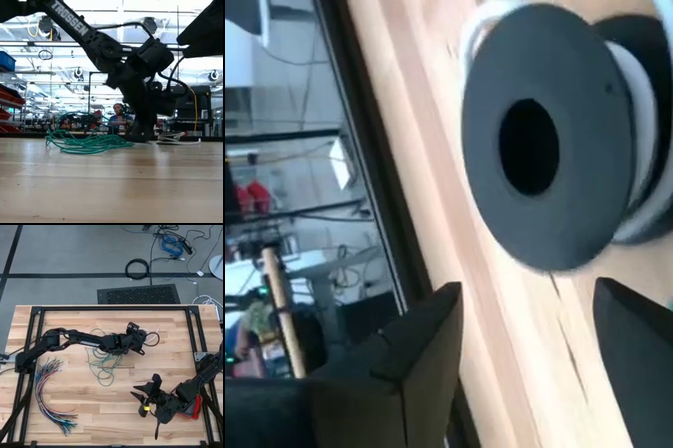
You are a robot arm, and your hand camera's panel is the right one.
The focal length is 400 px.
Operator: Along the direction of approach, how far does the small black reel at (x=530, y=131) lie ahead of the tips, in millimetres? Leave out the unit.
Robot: 19
